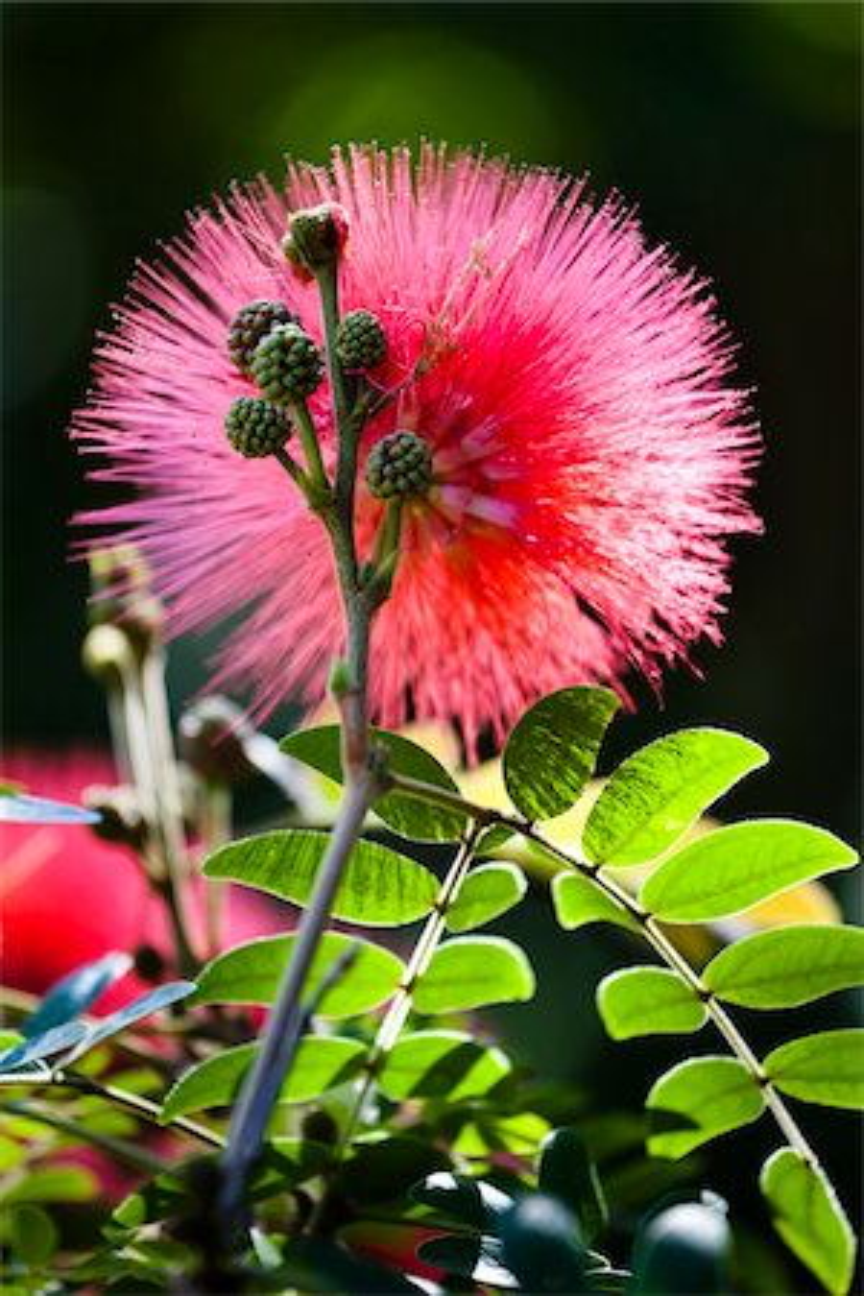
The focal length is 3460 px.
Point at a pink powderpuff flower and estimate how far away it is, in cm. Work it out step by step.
Pixel: (499, 416)
Edges: (96, 393), (747, 485)
Size in the image = √((747 − 96)² + (485 − 393)²) = 657 px
Physical size ≈ 7.2 cm
Distance = focal length × physical size ÷ size in the image = 3460 × 7.2 ÷ 657 = 37.9 cm
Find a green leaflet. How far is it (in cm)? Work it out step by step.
Pixel: (358, 888)
Edges: (211, 856), (433, 897)
Size in the image = √((433 − 211)² + (897 − 856)²) = 226 px
Physical size ≈ 2.3 cm
Distance = focal length × physical size ÷ size in the image = 3460 × 2.3 ÷ 226 = 35.2 cm
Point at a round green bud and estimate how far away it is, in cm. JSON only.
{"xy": [286, 367], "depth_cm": 34.5}
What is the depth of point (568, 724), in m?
0.349
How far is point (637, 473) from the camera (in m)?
0.377
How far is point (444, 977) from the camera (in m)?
0.375
